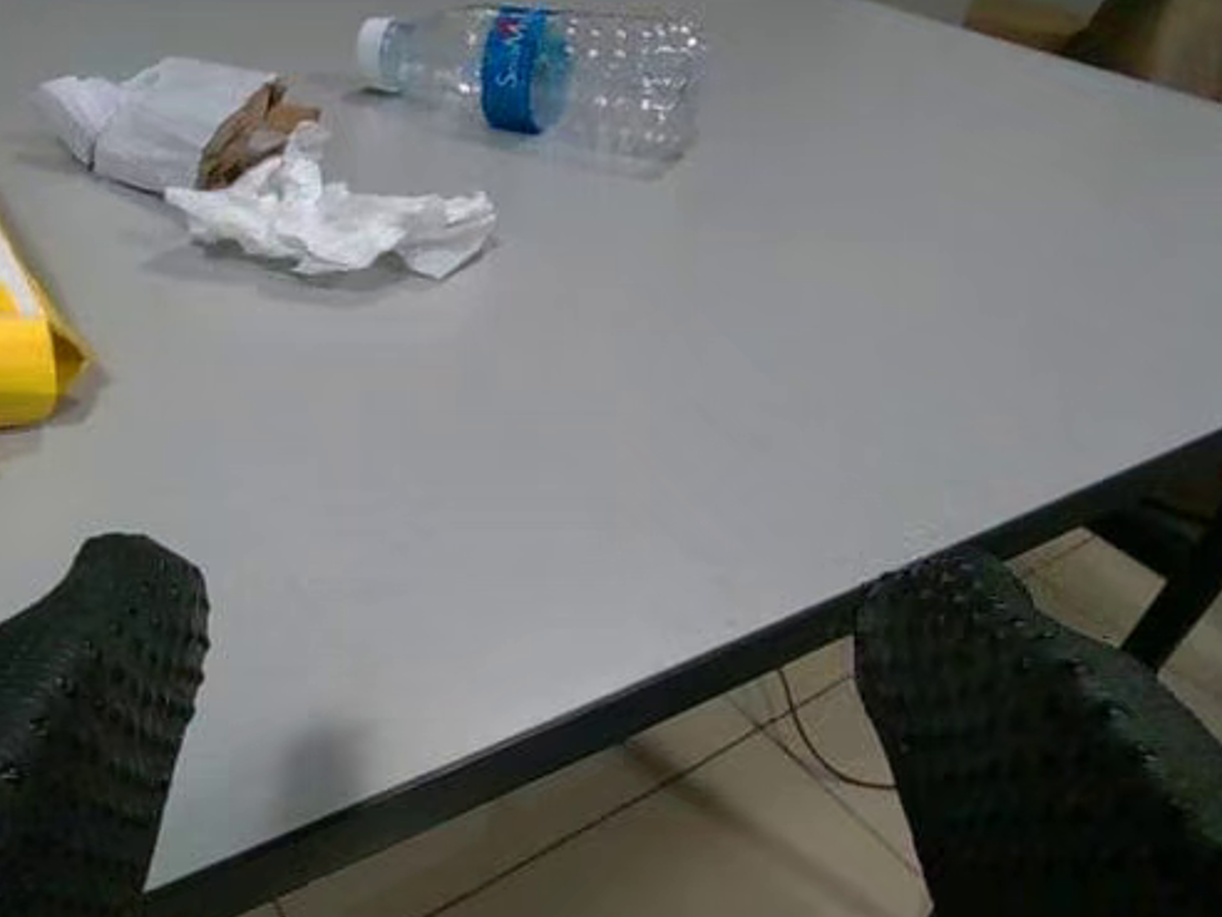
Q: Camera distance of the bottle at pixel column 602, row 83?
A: 41.3 centimeters
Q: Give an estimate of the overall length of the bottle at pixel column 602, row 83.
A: 14.8 centimeters
